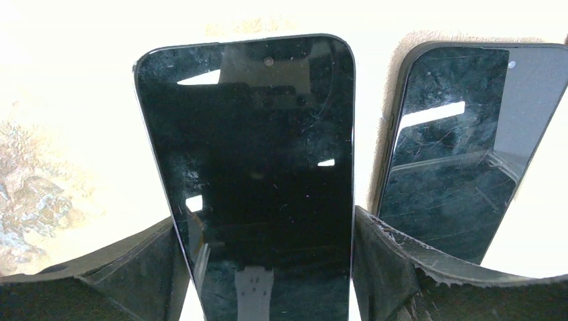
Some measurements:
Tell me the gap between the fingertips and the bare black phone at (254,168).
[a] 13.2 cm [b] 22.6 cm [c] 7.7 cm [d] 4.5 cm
d
